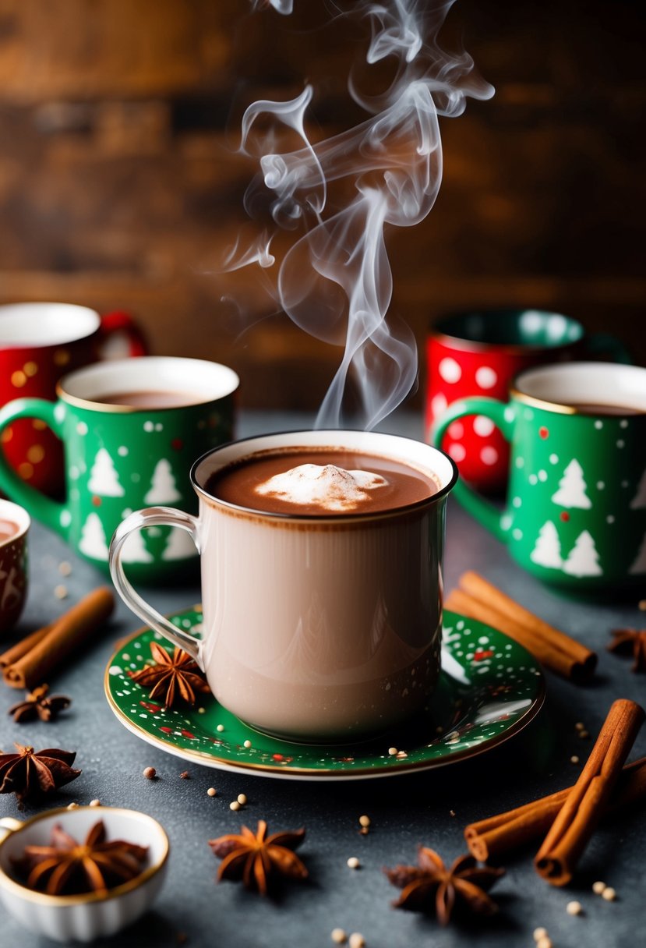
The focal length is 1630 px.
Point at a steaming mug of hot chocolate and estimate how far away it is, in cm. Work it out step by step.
Pixel: (312, 578)
Edges: (312, 433), (315, 741)
Size in pixels = √((315 - 312)² + (741 - 433)²) = 308 px
True size ≈ 10.1 cm
Depth = focal length × true size / size in pixels = 1630 × 10.1 / 308 = 53.5 cm
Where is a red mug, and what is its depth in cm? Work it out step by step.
Pixel: (492, 373)
Edges: (438, 446), (549, 313)
Size in pixels = √((549 - 438)² + (446 - 313)²) = 173 px
True size ≈ 8.4 cm
Depth = focal length × true size / size in pixels = 1630 × 8.4 / 173 = 79.1 cm
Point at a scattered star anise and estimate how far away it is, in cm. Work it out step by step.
Pixel: (79, 863)
Edges: (15, 868), (146, 857)
Size in pixels = √((146 - 15)² + (868 - 857)²) = 131 px
True size ≈ 3.8 cm
Depth = focal length × true size / size in pixels = 1630 × 3.8 / 131 = 47.3 cm
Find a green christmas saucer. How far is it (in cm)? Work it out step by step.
Pixel: (431, 741)
Edges: (124, 725), (541, 702)
Size in pixels = √((541 - 124)² + (725 - 702)²) = 418 px
True size ≈ 14.2 cm
Depth = focal length × true size / size in pixels = 1630 × 14.2 / 418 = 55.4 cm
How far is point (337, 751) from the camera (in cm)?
54.3
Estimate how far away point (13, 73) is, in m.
0.934
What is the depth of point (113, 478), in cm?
68.2
